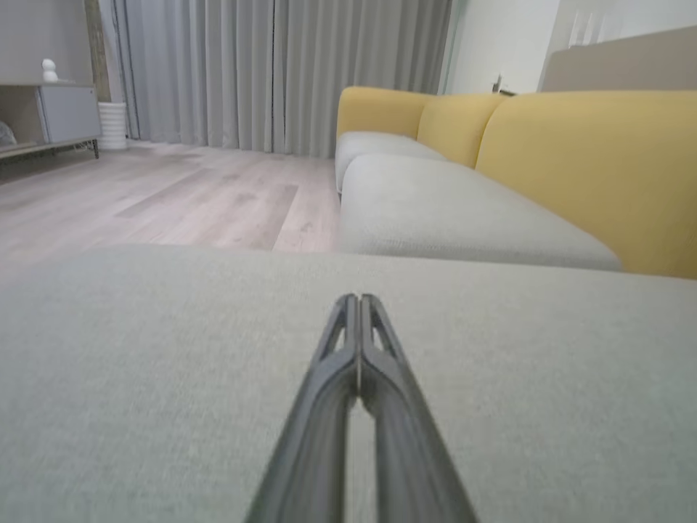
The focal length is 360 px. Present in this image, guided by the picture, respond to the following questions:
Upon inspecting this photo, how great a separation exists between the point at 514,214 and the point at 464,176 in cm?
42.2

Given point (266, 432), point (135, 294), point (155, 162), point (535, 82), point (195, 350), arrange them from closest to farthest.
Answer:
point (266, 432)
point (195, 350)
point (135, 294)
point (535, 82)
point (155, 162)

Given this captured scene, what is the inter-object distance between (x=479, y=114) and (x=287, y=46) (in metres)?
2.34

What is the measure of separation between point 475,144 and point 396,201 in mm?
1077

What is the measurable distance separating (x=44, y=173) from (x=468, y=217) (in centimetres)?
250.7

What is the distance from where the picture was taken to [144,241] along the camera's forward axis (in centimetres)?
133.4

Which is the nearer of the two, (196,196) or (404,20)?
(196,196)

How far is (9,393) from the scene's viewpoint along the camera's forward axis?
21.3 centimetres

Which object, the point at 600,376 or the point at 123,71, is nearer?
the point at 600,376

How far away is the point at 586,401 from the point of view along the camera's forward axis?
237 millimetres

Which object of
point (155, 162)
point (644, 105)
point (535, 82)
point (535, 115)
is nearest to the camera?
point (644, 105)

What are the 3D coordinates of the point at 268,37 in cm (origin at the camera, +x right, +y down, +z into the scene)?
(-71.6, -200.5, 321.3)

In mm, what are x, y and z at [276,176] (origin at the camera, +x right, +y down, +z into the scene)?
(-514, -615, 2587)

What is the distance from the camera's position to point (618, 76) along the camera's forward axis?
3.975 ft

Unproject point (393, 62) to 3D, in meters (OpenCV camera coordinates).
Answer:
(0.414, -1.846, 3.310)

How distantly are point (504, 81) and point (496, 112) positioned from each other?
73.0 centimetres

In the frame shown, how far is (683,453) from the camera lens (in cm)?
20.3

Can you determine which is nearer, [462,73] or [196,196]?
[196,196]

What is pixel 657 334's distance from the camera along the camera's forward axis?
324mm

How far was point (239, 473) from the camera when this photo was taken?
177 mm

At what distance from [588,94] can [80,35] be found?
3.35 meters

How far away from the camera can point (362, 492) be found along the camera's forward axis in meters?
0.17

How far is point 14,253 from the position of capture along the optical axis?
1159 millimetres
